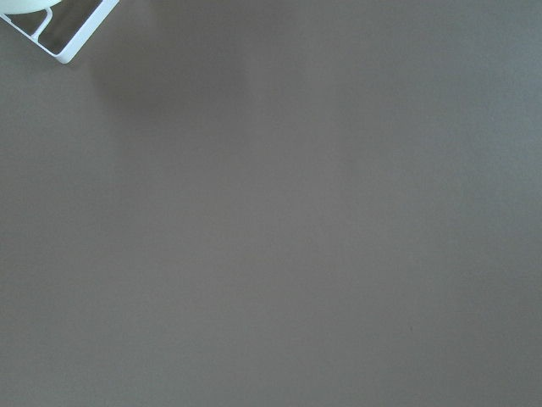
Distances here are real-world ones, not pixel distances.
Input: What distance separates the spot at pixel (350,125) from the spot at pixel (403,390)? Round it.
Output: 21 centimeters
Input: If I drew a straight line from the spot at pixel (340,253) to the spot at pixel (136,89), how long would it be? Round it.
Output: 21 centimeters
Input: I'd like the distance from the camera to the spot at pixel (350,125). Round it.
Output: 31 centimeters
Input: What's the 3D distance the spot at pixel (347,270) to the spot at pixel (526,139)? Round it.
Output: 18 centimeters
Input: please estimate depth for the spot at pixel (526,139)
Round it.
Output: 32 centimeters
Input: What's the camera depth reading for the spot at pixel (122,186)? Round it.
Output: 31 centimeters
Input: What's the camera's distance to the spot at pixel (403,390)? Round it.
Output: 31 centimeters
